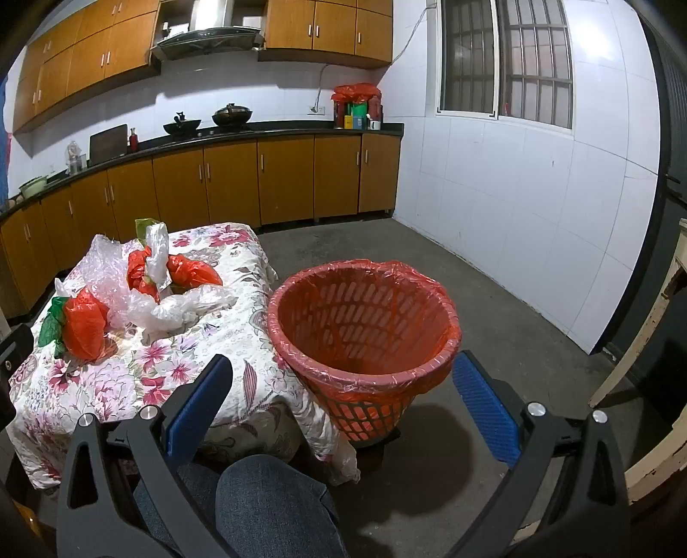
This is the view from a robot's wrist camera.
Operator: Check whether the distance from the camera to pixel (345, 414) is below 0.25 metres. Write 1 for yes and 0 for no.
Robot: 0
Operator: What's the additional depth of pixel (400, 249) compared with pixel (560, 301) in metres?
Robot: About 0.76 metres.
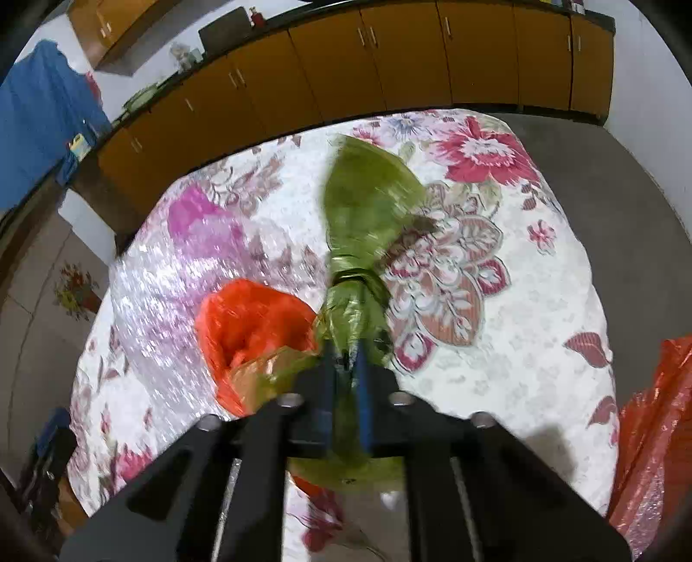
Operator: Check whether the distance from the camera to pixel (397, 65) is below 2 metres. Write 1 for yes and 0 for no.
Robot: 1
Operator: What's the additional depth of pixel (326, 148) compared with pixel (536, 389) in metres?
Robot: About 0.17 metres.
